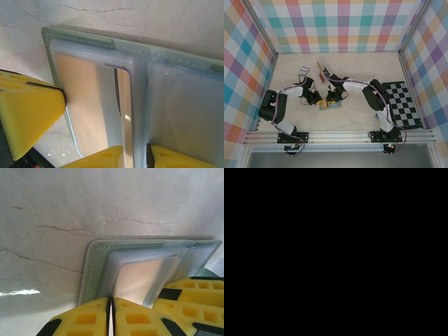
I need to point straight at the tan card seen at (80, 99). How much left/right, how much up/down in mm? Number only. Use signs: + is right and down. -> (-34, -23)
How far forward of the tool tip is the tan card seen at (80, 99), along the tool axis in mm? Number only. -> 21
